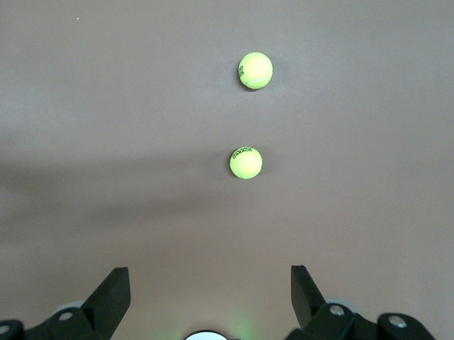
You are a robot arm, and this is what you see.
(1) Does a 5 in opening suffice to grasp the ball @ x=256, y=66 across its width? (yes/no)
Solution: yes
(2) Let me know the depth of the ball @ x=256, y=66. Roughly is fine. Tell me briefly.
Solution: Approximately 21 in.
